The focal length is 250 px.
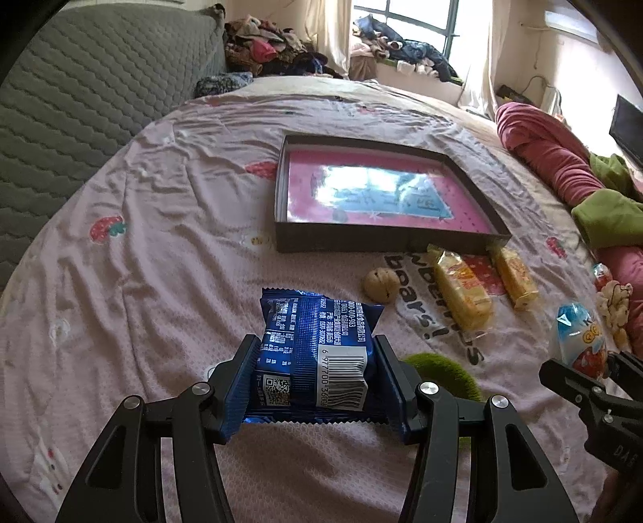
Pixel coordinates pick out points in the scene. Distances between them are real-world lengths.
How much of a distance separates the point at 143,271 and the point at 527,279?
0.41 metres

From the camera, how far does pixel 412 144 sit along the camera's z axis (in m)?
0.45

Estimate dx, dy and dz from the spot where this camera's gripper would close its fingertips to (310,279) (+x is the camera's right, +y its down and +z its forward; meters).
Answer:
(-0.006, -0.032, 0.095)

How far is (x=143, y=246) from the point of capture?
0.735ft

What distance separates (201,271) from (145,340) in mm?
83

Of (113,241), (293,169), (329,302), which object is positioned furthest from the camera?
(293,169)

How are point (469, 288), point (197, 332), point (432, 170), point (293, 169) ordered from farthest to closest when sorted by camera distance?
point (432, 170), point (293, 169), point (469, 288), point (197, 332)

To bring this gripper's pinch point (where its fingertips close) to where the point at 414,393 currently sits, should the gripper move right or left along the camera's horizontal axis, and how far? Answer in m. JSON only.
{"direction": "right", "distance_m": 0.035}

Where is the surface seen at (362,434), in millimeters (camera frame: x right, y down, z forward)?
(30, 104, 137)

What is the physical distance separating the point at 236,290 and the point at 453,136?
0.70 metres

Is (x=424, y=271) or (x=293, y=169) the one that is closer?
(x=424, y=271)

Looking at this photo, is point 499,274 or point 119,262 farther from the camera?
point 499,274

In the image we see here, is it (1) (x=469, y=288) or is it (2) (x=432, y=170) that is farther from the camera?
(2) (x=432, y=170)

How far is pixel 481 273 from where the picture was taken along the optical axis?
248mm

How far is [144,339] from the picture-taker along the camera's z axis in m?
0.16

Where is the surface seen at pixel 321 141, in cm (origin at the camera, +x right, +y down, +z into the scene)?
(0.6, -22.6, 37.3)

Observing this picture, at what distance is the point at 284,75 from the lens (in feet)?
4.18

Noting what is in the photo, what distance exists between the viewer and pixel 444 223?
29.4 cm

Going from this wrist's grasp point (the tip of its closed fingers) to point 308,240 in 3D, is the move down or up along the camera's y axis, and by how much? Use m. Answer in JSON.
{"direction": "up", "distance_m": 0.069}

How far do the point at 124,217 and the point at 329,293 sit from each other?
285mm

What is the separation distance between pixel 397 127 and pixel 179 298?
0.58 meters

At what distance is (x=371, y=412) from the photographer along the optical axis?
100mm

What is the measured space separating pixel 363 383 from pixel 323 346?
24 millimetres

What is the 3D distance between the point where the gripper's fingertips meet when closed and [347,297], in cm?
8.9

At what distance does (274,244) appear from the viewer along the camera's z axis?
252 mm

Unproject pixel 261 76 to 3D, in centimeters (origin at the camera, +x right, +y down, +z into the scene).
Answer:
(-36.7, -131.4, 121.6)
